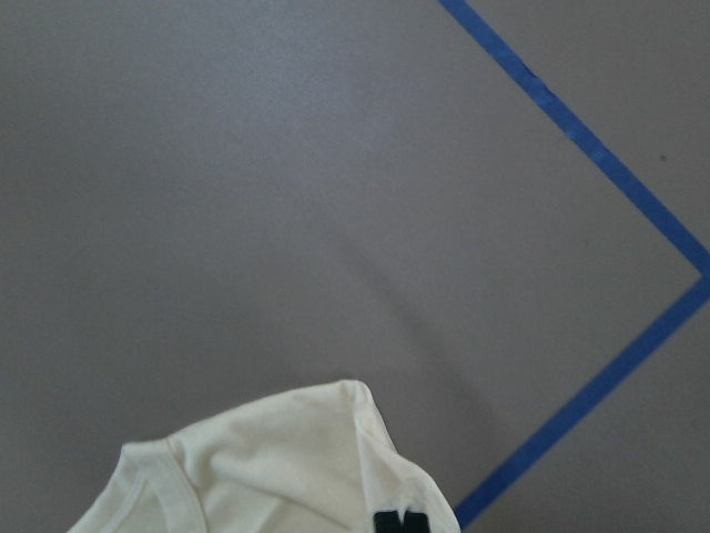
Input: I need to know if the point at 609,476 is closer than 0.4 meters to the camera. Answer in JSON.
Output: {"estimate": true}
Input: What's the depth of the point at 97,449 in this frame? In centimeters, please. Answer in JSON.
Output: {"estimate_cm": 24.7}
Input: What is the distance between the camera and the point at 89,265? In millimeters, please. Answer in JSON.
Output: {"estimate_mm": 256}
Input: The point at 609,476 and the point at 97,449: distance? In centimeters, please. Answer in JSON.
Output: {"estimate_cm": 24.3}
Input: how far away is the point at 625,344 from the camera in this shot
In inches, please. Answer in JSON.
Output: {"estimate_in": 9.5}
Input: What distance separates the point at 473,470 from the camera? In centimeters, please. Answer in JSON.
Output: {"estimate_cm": 23.9}
